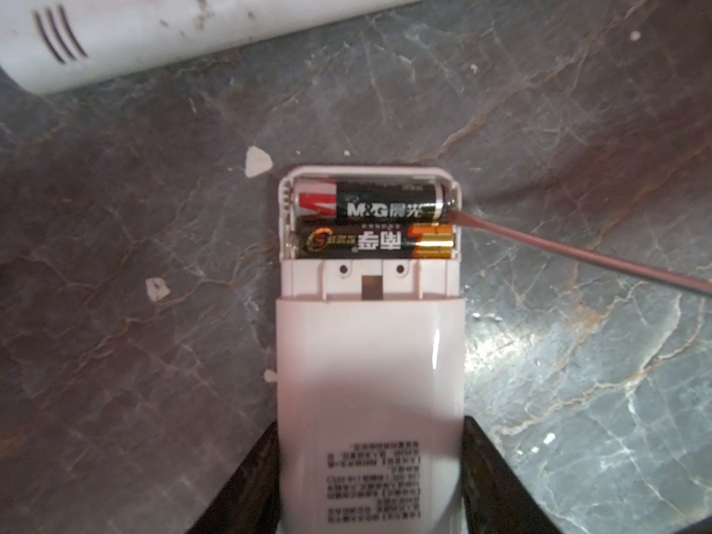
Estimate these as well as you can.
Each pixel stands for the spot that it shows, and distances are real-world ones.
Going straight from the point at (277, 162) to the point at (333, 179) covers 2.1 cm.
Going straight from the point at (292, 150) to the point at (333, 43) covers 3.3 cm.
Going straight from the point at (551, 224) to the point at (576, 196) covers 1.2 cm.
